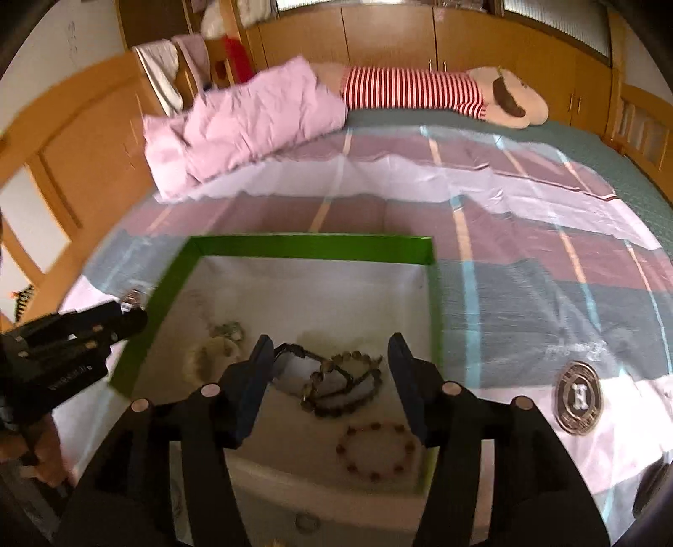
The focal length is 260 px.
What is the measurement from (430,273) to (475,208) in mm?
182

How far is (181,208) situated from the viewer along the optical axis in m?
0.489

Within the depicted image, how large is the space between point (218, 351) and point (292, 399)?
89mm

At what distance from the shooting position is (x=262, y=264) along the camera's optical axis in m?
0.288

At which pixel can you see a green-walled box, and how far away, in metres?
(311, 246), 0.253 metres

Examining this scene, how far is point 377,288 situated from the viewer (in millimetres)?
274

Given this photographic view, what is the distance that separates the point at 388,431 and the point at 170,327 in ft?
0.829

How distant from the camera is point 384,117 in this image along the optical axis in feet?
2.273

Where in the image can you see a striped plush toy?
(421,91)

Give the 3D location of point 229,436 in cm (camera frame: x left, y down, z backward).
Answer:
(2.8, 4.5, -5.7)

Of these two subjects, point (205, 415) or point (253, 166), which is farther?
point (253, 166)

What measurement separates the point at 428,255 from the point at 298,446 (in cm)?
20.4

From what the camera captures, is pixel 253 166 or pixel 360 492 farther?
pixel 253 166

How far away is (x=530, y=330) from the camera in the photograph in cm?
20.9

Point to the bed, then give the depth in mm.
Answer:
(526,235), 292 mm

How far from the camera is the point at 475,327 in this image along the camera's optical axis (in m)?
0.227

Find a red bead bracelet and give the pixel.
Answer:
(376,452)

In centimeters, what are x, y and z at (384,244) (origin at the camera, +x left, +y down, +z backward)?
(-4.8, -2.7, -23.4)

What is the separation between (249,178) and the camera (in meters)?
0.516

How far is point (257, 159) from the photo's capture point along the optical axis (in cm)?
56.3
